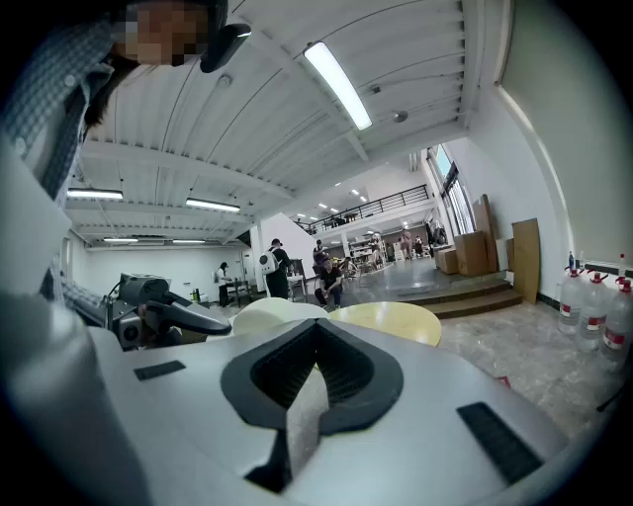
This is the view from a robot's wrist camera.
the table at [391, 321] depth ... 0.6 meters
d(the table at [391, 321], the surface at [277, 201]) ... 3.8 meters
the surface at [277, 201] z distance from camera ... 3.8 meters
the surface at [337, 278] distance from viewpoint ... 2.9 meters
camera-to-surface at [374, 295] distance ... 2.5 meters
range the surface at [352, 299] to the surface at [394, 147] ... 2.9 meters
